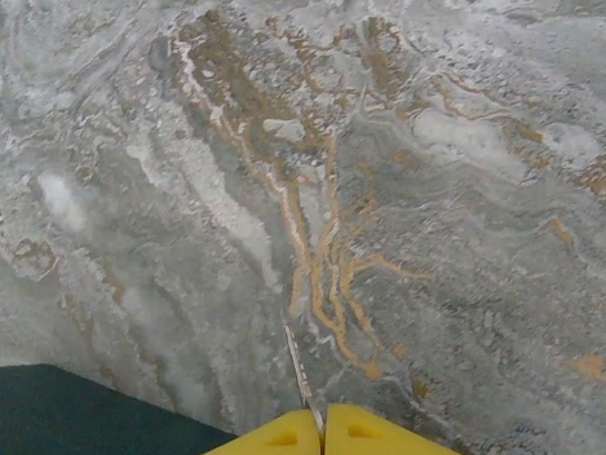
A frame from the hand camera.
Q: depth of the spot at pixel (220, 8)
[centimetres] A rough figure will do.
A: 20cm or so.
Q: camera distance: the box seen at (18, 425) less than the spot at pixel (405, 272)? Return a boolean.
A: True
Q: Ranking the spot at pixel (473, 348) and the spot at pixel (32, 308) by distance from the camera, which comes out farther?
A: It's the spot at pixel (32, 308).
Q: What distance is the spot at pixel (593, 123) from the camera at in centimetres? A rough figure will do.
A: Around 15cm.
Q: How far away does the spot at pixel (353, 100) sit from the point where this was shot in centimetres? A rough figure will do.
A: Its depth is about 18cm.
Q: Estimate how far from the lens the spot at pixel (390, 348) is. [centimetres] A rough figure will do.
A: I'd say 16cm.
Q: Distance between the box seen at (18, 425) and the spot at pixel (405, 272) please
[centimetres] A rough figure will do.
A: About 11cm.
